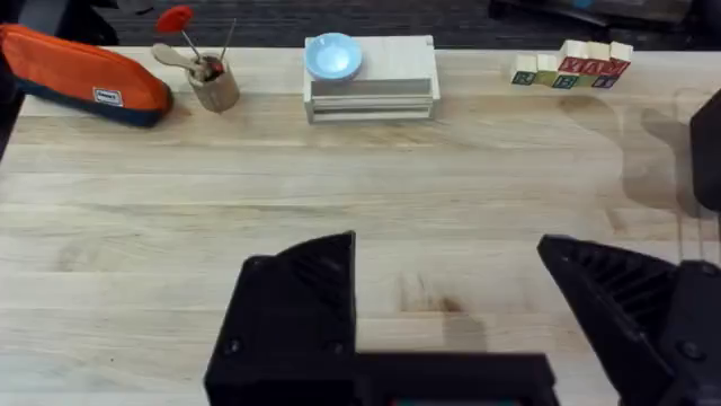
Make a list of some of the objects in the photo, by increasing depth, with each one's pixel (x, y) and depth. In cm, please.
- black plastic object: [705, 126], 52.5 cm
- wooden spoon: [163, 53], 53.4 cm
- red utensil: [175, 19], 53.7 cm
- orange pencil case: [110, 85], 55.5 cm
- light blue bowl: [336, 56], 56.8 cm
- white wooden box: [397, 78], 56.8 cm
- wooden letter block: [573, 54], 57.5 cm
- wooden letter block: [598, 61], 57.5 cm
- wooden letter block: [621, 53], 57.6 cm
- wooden cup: [217, 95], 57.9 cm
- wooden letter block: [524, 70], 60.4 cm
- wooden letter block: [546, 74], 60.9 cm
- wooden letter block: [584, 80], 61.1 cm
- wooden letter block: [604, 81], 61.2 cm
- wooden letter block: [566, 80], 61.3 cm

